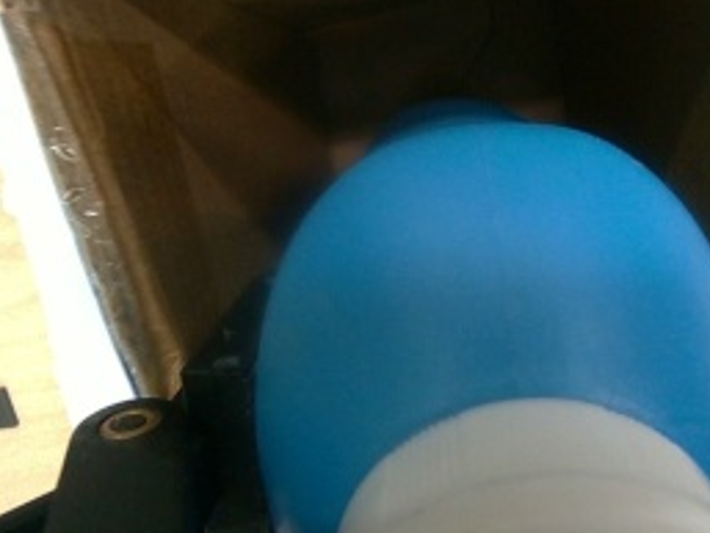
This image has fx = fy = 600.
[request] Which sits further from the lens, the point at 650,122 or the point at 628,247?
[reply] The point at 650,122.
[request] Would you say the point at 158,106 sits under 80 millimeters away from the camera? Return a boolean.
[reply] False
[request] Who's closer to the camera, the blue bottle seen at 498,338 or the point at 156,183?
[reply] The blue bottle seen at 498,338.
